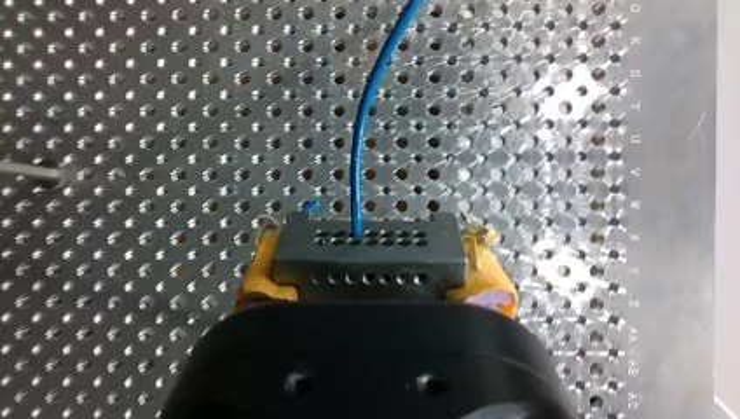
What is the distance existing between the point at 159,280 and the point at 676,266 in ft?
1.062

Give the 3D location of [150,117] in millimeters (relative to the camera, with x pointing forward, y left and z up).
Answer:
(334, 139, 62)

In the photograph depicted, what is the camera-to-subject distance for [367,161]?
0.331m

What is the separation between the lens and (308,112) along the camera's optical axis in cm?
33.6

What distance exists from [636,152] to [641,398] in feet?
0.501

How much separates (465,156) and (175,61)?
0.194 meters

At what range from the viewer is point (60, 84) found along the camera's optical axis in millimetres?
336

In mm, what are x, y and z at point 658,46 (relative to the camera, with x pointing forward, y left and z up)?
(327, -181, 106)

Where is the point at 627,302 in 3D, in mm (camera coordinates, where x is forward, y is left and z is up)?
(326, -161, -54)

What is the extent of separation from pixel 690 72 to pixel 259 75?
27.0cm

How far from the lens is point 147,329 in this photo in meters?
0.334

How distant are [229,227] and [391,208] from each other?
0.341 feet

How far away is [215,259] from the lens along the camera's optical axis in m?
0.333

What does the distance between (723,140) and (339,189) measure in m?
0.247

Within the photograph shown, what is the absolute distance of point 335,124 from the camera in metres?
0.331

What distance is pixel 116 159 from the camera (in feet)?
1.098

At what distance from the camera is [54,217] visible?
1.100ft

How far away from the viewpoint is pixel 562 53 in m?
0.329
